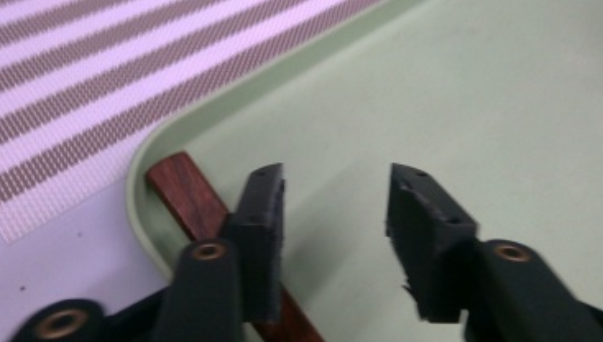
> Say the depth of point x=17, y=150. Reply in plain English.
The z-distance from the camera to point x=17, y=150 is 13.5 cm.
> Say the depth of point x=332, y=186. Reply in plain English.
The z-distance from the camera to point x=332, y=186 is 14.4 cm.
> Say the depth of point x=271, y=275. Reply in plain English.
The z-distance from the camera to point x=271, y=275 is 7.6 cm.
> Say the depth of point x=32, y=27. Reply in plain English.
The z-distance from the camera to point x=32, y=27 is 15.9 cm.
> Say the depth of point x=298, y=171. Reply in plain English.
The z-distance from the camera to point x=298, y=171 is 14.5 cm.
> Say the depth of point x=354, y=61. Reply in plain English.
The z-distance from the camera to point x=354, y=61 is 17.6 cm.
